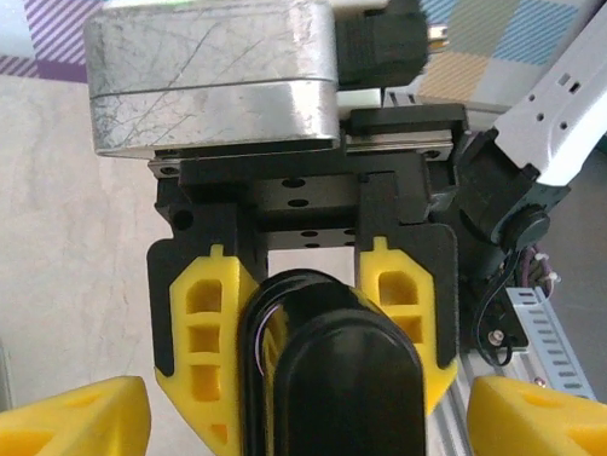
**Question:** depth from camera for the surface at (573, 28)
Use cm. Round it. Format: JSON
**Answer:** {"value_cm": 65}

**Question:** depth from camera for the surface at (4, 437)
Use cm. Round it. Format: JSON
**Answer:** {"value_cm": 7}

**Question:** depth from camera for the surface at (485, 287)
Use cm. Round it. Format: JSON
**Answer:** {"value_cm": 44}

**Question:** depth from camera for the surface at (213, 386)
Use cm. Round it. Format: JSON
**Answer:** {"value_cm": 14}

